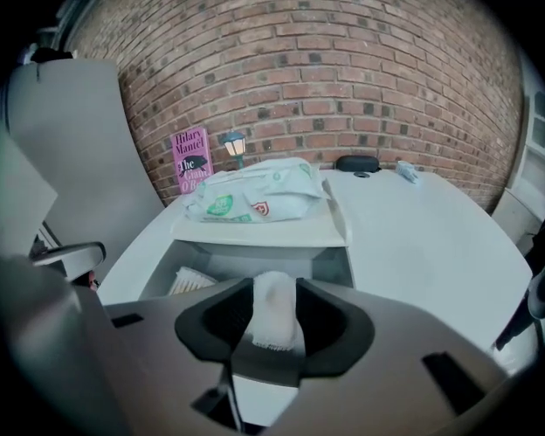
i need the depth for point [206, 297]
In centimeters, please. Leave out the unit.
6.8
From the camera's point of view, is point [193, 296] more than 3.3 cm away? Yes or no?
yes
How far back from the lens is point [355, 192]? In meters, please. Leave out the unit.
0.323
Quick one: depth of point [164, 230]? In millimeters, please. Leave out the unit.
324
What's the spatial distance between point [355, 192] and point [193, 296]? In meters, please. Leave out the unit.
0.394
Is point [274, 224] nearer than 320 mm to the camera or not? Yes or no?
yes
